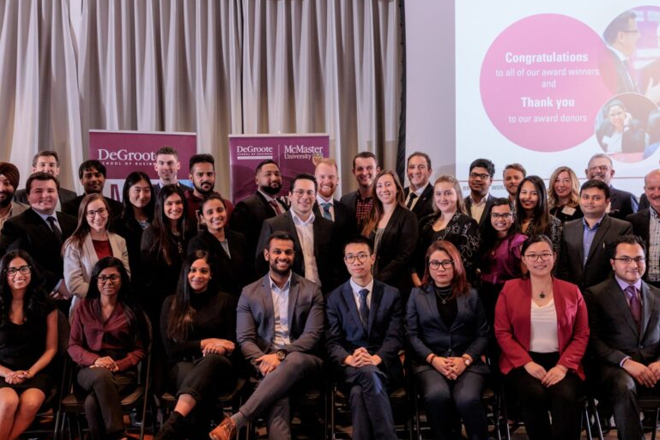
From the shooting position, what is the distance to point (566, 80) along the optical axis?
5246 millimetres

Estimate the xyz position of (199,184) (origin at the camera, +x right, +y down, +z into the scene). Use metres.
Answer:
(-0.88, -0.24, 4.26)

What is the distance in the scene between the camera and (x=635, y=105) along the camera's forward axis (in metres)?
5.25

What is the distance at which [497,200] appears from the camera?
371cm

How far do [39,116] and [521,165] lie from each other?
4.30 meters

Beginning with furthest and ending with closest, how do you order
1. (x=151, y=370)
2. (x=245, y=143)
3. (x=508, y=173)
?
(x=245, y=143), (x=508, y=173), (x=151, y=370)

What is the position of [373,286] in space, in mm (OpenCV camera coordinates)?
(236, 358, 3393)

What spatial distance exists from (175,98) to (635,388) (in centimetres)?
451

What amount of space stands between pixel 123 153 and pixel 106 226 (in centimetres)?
183

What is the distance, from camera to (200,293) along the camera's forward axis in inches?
134

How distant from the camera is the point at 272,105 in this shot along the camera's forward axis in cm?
591

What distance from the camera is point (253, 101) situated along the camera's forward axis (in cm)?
588

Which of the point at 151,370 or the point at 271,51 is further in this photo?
the point at 271,51

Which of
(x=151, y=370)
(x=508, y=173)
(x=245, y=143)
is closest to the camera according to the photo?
(x=151, y=370)

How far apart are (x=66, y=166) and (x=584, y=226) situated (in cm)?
451

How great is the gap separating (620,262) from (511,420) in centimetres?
124

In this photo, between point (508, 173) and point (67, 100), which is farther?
point (67, 100)

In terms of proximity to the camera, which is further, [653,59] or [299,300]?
[653,59]

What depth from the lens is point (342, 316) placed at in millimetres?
3370

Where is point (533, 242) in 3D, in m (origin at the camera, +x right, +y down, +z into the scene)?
(1.04, 0.12, 3.26)

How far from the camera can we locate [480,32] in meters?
5.29

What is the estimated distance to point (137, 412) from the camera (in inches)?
152

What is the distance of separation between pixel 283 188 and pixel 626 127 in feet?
9.34
